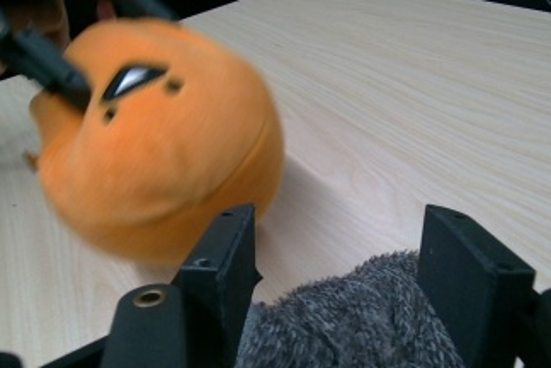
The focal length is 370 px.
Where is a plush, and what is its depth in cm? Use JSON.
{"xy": [169, 155], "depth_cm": 14.3}
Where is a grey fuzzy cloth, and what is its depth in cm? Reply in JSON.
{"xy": [346, 346], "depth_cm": 14.2}
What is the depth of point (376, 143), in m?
0.284
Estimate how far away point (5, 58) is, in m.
0.157
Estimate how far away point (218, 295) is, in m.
0.072
